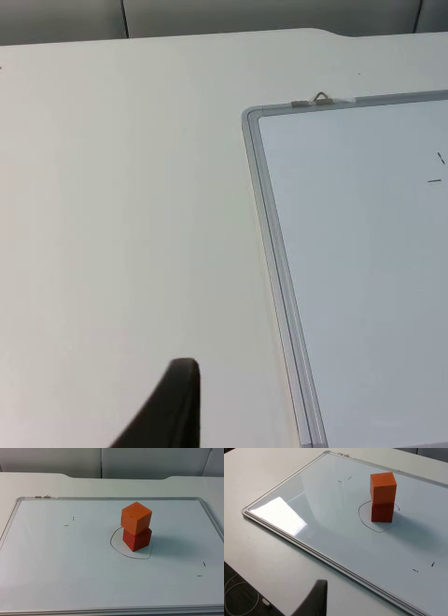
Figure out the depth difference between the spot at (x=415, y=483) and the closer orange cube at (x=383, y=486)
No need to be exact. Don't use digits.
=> sixteen centimetres
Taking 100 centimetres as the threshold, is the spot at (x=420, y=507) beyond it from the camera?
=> no
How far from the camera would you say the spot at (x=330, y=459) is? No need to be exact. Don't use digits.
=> seventy-five centimetres
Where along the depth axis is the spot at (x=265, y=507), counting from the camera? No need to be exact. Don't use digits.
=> sixty-one centimetres
